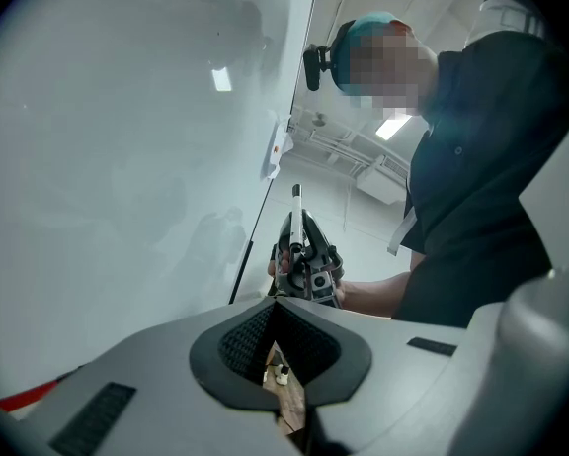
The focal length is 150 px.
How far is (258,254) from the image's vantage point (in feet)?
7.490

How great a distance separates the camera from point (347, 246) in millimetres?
2642

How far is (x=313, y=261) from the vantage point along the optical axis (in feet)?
0.914

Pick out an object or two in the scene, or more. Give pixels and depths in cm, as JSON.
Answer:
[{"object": "marker", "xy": [296, 216], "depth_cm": 22.4}]

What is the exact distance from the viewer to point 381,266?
267.0cm

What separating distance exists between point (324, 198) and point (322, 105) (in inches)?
64.03

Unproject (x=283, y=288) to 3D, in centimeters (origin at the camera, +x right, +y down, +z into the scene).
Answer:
(-0.2, 10.0, 23.9)

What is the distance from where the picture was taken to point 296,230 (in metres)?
0.203

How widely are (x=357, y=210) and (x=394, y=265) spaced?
141.9 cm

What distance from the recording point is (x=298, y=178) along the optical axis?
2.876 metres

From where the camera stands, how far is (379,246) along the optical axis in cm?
278.9

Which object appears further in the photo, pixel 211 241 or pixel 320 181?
pixel 320 181

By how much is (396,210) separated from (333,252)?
12.781ft

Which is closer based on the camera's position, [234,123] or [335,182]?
[234,123]

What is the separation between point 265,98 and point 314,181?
286.3cm

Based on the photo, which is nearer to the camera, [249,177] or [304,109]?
[249,177]

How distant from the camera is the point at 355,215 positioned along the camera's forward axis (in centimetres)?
288.1

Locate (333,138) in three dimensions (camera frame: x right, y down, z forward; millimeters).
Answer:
(868, -1529, 2295)
